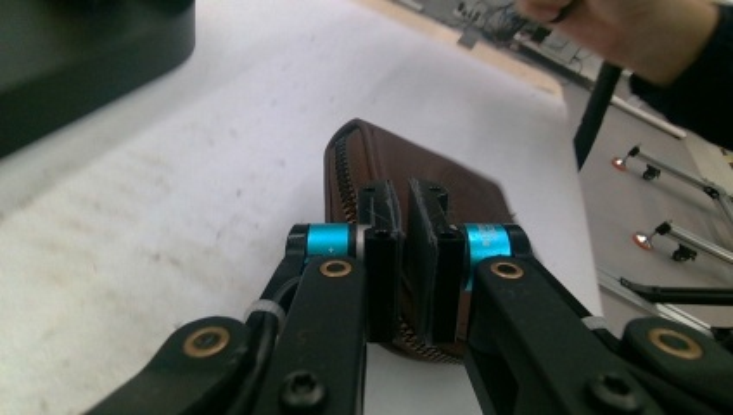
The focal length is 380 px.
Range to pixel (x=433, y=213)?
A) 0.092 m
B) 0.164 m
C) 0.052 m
A)
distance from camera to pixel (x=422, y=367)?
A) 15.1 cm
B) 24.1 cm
A)
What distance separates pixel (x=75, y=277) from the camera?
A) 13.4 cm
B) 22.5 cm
A)
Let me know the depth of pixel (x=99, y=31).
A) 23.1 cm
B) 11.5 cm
A)
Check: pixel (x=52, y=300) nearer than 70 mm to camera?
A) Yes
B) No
B)
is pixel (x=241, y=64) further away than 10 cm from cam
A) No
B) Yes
B)
